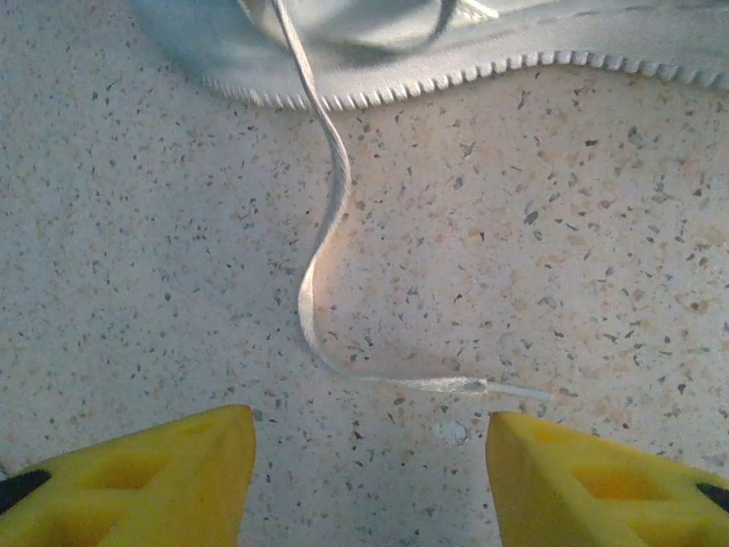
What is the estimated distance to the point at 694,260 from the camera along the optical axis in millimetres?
125

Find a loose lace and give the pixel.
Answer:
(325,228)

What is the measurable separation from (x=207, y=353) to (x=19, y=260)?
12.0 centimetres

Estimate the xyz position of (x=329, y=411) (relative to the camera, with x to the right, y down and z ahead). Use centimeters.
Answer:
(-1.2, 4.8, 15.5)

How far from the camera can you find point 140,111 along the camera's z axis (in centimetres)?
20.1

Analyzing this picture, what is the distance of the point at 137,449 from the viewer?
72mm

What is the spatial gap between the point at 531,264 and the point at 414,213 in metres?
0.042

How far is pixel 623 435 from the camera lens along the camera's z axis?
126mm

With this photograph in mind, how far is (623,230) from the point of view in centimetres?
13.2

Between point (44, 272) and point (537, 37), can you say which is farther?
point (44, 272)

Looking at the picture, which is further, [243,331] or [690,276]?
[243,331]

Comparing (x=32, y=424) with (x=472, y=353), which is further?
(x=32, y=424)

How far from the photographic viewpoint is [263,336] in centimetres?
16.6

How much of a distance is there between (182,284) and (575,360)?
0.485 ft

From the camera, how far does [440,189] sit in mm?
152

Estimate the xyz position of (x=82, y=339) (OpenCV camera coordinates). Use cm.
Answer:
(-12.5, 2.9, 19.5)

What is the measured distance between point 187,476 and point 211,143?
0.152 meters

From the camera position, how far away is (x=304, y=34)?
6.92 inches
